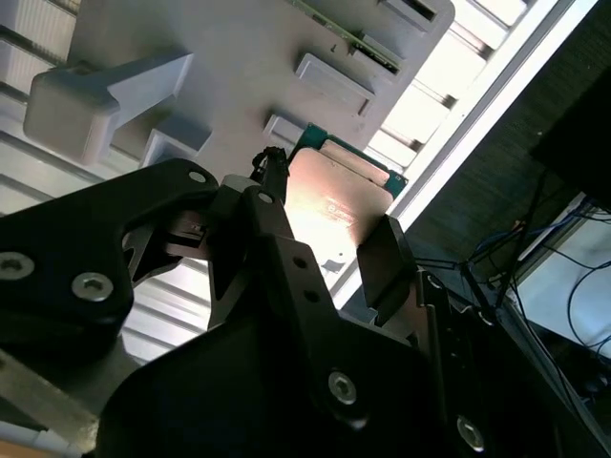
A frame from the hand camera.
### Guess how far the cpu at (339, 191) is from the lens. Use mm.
About 148 mm

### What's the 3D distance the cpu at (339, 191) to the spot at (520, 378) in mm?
About 85 mm

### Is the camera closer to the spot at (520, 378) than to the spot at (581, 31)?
Yes

